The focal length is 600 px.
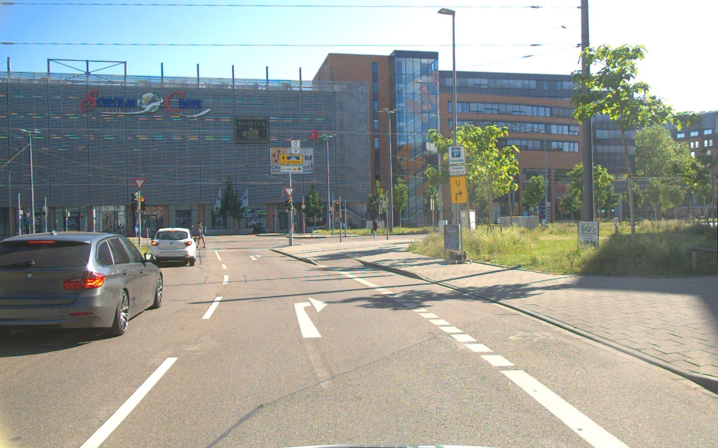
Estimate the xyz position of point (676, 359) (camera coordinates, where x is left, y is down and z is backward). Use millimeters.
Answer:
(-3426, 1458, -6633)

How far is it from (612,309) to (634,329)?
1.63m

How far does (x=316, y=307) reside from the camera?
11.1 metres

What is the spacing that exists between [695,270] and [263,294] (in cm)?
1026

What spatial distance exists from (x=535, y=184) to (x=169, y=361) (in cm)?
6974

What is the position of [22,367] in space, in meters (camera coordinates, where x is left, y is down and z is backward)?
(3.68, 1.51, -6.50)

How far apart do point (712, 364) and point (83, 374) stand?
6534 millimetres

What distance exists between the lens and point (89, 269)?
7.18 metres

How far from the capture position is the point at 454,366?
6421 millimetres

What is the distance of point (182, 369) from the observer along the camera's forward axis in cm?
642

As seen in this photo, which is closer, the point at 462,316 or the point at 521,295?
the point at 462,316

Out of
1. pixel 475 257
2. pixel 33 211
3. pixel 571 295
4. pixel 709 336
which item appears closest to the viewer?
pixel 709 336

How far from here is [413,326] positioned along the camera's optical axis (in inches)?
350

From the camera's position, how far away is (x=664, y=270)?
14.7 metres

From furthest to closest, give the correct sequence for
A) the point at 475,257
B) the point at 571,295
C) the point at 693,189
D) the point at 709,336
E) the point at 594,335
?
the point at 693,189 → the point at 475,257 → the point at 571,295 → the point at 594,335 → the point at 709,336

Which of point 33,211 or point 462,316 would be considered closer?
point 462,316

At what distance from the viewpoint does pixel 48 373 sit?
6.43 metres

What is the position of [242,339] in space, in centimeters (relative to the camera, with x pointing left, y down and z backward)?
(163, 153, -807)

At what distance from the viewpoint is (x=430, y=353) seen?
7.06 metres

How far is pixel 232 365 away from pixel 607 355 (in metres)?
4.28

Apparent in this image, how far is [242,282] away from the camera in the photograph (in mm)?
16156

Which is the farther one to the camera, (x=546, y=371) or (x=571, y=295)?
(x=571, y=295)

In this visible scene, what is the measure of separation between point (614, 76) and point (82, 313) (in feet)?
47.3
